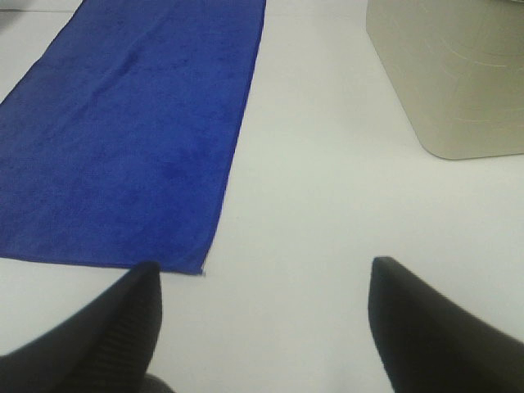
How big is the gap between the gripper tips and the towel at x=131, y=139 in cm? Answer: 40.4 centimeters.
